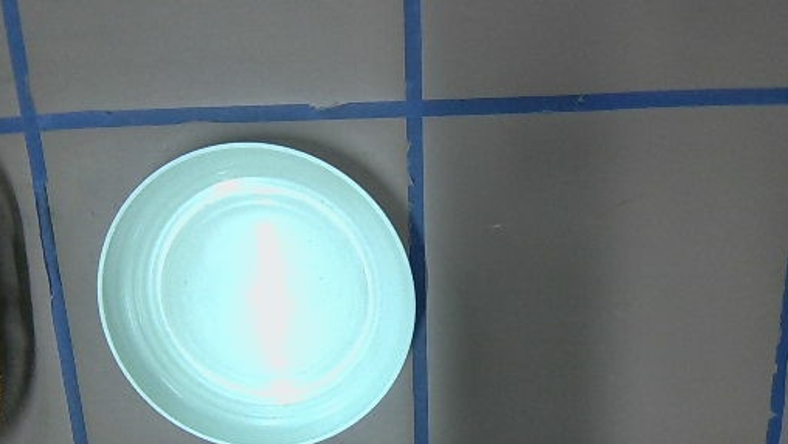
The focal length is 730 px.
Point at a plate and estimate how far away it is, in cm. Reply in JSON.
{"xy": [258, 289], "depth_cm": 47.0}
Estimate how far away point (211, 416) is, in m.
0.483
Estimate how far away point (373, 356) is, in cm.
47.2
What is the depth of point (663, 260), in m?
0.461
